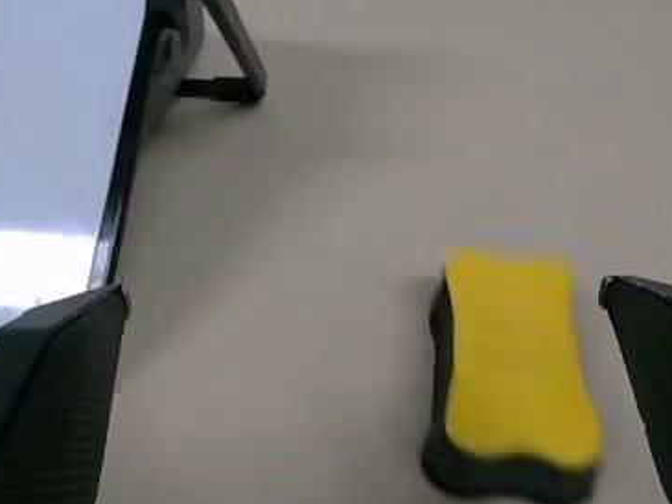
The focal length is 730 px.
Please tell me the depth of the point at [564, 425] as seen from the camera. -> 0.172 m
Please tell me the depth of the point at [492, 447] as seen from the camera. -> 0.166 m
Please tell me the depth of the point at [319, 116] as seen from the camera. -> 0.311 m
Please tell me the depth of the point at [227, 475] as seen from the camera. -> 0.172 m
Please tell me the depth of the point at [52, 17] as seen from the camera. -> 0.209 m
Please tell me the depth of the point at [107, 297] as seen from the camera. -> 0.094 m
